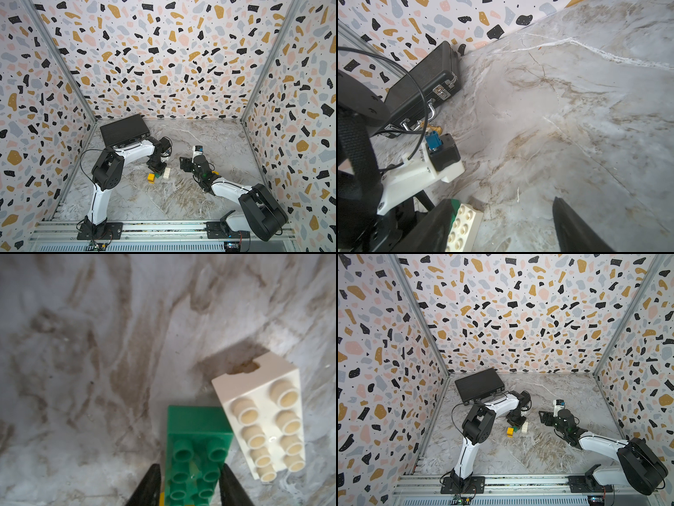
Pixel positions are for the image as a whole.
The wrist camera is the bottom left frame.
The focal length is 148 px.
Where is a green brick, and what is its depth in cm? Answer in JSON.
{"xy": [194, 432], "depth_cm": 6.9}
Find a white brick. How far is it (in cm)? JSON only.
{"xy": [266, 424], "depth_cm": 6.8}
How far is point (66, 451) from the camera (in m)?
0.092
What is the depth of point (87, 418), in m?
0.081
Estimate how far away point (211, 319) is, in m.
0.063
